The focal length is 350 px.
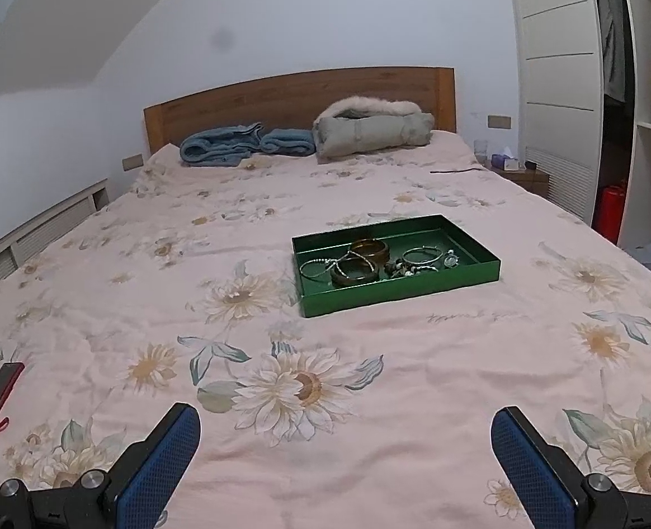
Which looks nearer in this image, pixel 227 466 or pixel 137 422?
pixel 227 466

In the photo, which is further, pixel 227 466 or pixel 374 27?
pixel 374 27

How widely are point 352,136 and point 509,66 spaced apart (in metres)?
1.245

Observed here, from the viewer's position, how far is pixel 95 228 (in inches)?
43.46

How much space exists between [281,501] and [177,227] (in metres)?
0.845

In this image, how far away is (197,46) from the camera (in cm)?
166.7

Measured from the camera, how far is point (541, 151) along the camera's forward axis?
1.668 meters

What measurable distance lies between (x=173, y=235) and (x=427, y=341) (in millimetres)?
737

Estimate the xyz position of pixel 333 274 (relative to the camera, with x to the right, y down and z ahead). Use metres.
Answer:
(0.012, 0.015, 0.528)

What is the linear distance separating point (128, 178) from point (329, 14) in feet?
5.342

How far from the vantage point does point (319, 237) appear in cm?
64.0

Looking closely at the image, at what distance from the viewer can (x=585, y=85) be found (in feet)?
3.699

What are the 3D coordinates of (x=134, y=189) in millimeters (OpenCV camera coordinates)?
(-942, -391, 1495)

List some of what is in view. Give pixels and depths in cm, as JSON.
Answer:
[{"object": "grey fur-trimmed coat", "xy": [372, 131], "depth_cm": 142.6}, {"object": "green tray", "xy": [482, 267], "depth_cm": 46.5}]

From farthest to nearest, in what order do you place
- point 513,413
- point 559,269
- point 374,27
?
point 374,27 > point 559,269 > point 513,413

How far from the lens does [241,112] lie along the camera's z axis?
181.8 cm

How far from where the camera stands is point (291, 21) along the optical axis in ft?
5.328

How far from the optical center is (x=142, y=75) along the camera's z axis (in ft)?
5.629
